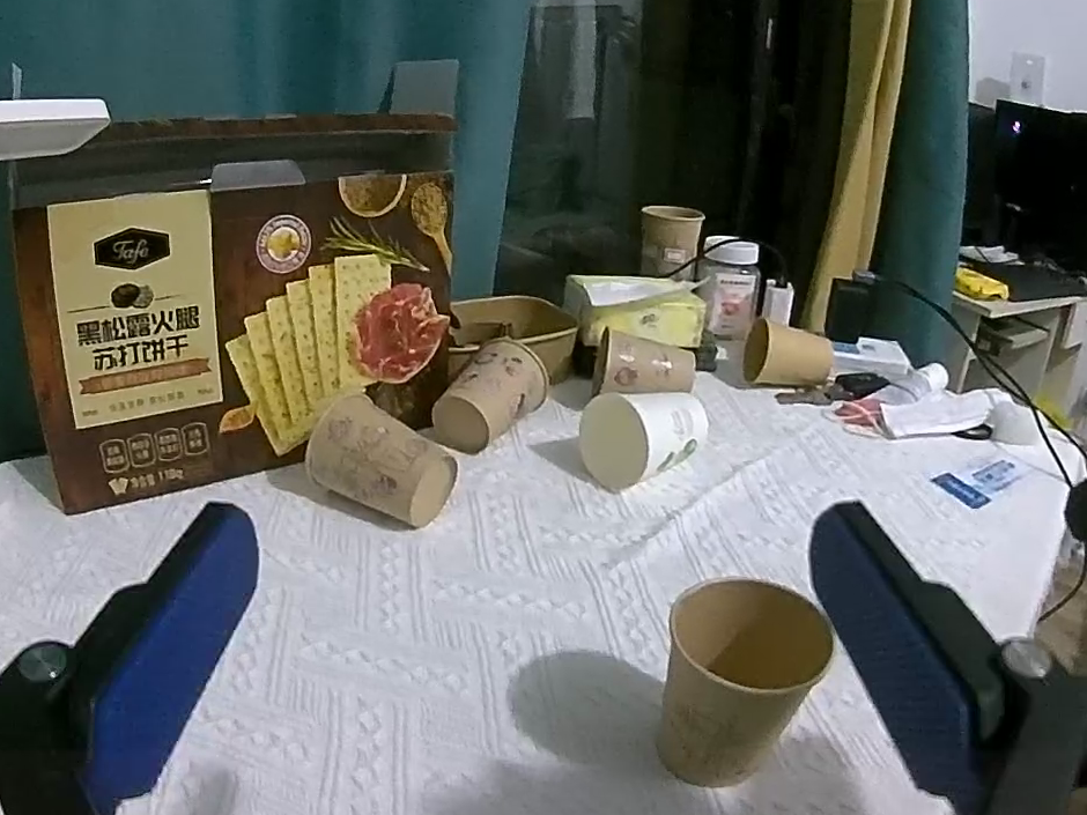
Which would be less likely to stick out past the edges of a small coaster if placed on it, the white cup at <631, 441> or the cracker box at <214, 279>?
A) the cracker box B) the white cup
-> B) the white cup
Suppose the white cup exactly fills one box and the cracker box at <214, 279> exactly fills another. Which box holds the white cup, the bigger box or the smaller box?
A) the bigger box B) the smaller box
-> B) the smaller box
